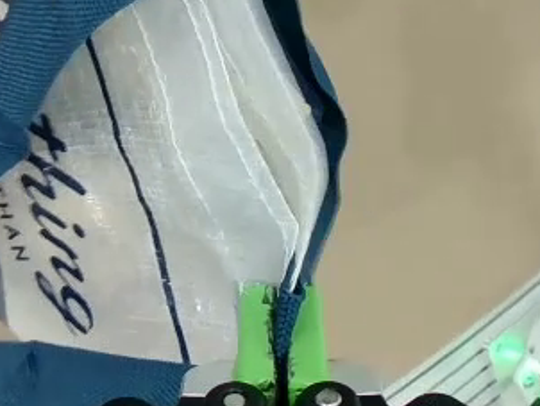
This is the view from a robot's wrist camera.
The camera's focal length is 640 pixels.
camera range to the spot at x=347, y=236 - 472 mm
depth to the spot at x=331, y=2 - 435 mm
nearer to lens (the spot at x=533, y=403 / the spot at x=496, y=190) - the spot at x=496, y=190
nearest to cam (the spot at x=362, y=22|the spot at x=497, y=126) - the spot at x=362, y=22
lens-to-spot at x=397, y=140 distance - 477 mm
